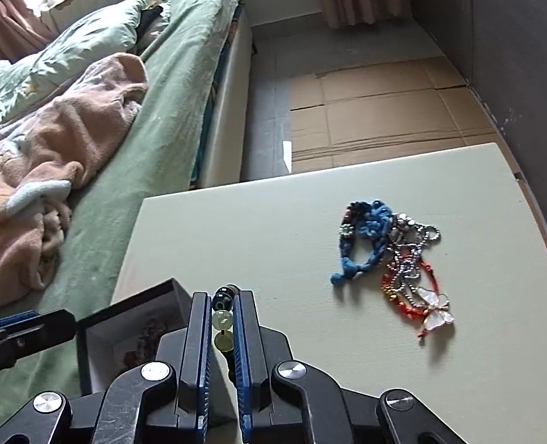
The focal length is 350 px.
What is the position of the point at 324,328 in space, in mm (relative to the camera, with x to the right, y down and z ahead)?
(43, 87, 277)

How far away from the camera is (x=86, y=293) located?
1.167ft

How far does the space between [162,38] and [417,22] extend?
128.6 cm

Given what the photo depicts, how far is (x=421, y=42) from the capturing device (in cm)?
130.9

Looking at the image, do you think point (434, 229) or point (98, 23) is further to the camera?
point (98, 23)

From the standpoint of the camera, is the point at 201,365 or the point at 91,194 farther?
the point at 91,194

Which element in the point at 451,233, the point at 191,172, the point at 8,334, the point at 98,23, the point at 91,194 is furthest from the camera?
the point at 98,23

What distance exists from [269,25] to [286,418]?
1.84m

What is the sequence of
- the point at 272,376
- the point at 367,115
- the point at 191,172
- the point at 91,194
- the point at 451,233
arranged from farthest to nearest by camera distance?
the point at 367,115 → the point at 191,172 → the point at 91,194 → the point at 451,233 → the point at 272,376

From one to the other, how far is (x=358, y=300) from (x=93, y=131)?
18.87 inches

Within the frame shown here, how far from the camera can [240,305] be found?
0.11 m

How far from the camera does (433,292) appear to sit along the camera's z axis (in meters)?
0.26

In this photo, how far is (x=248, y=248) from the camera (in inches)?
13.57

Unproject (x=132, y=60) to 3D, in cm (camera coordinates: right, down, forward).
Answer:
(-29.1, -34.6, 64.3)

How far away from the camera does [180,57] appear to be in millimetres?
713

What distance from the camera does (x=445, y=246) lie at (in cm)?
28.8

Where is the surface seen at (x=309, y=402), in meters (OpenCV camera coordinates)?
(0.009, 0.039, 0.069)

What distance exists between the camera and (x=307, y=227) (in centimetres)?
34.1

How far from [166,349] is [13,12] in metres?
2.21

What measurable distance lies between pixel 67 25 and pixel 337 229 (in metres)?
1.98

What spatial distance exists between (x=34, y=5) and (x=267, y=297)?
7.408 feet

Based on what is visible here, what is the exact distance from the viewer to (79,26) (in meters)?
0.84

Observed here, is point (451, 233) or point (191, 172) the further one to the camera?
point (191, 172)
